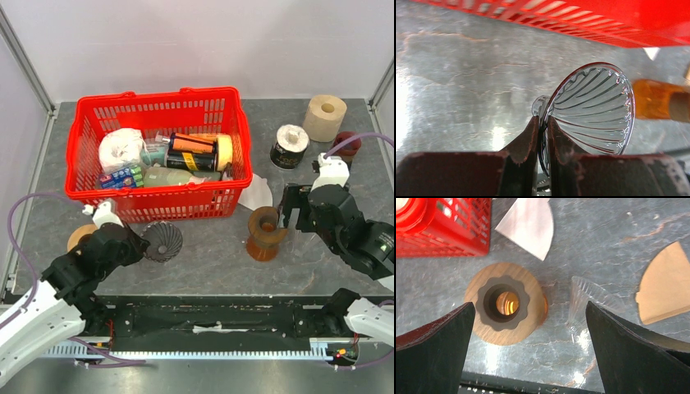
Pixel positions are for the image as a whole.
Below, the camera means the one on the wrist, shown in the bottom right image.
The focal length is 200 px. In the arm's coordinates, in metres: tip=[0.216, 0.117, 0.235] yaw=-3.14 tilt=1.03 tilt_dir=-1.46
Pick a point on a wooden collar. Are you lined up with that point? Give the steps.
Wooden collar: at (506, 304)
Going straight down, the gripper lands at: (543, 308)
Gap right in the picture ≈ -0.051 m
Gap up in the picture ≈ 0.006 m
Picture right, in the arm's axes = (cos(yaw), sin(yaw)) = (cos(-3.14), sin(-3.14)) = (-1.000, -0.002)
Picture up, in the arm's axes = (-sin(yaw), cos(yaw)) = (0.002, -1.000)
Move = gap right × picture right + gap up × picture up = -0.051 × (-1.000, -0.002) + 0.006 × (0.002, -1.000) = (0.051, -0.006) m
New position = tip + move = (0.216, 0.117) + (0.051, -0.006) = (0.267, 0.111) m
Distance to move = √(0.051² + (-0.006)²) = 0.051 m
Lined up (within 0.02 m)? 0.051 ≥ 0.02, so no
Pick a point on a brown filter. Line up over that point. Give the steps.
Brown filter: at (669, 286)
Going straight down, the gripper lands at: (543, 308)
Gap right in the picture ≈ 0.204 m
Gap up in the picture ≈ 0.038 m
Picture right, in the arm's axes = (cos(yaw), sin(yaw)) = (cos(-3.14), sin(-3.14)) = (-1.000, -0.002)
Picture up, in the arm's axes = (-sin(yaw), cos(yaw)) = (0.002, -1.000)
Move = gap right × picture right + gap up × picture up = 0.204 × (-1.000, -0.002) + 0.038 × (0.002, -1.000) = (-0.204, -0.038) m
New position = tip + move = (0.216, 0.117) + (-0.204, -0.038) = (0.012, 0.079) m
Distance to move = √((-0.204)² + (-0.038)²) = 0.208 m
Lined up before the move (within 0.02 m)? 0.208 ≥ 0.02, so no
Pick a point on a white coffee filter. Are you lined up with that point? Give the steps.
White coffee filter: at (529, 221)
Going straight down, the gripper lands at: (543, 308)
Gap right in the picture ≈ -0.041 m
Gap up in the picture ≈ 0.172 m
Picture right, in the arm's axes = (cos(yaw), sin(yaw)) = (cos(-3.14), sin(-3.14)) = (-1.000, -0.002)
Picture up, in the arm's axes = (-sin(yaw), cos(yaw)) = (0.002, -1.000)
Move = gap right × picture right + gap up × picture up = -0.041 × (-1.000, -0.002) + 0.172 × (0.002, -1.000) = (0.041, -0.172) m
New position = tip + move = (0.216, 0.117) + (0.041, -0.172) = (0.257, -0.055) m
Distance to move = √(0.041² + (-0.172)²) = 0.177 m
Lined up (within 0.02 m)? 0.177 ≥ 0.02, so no
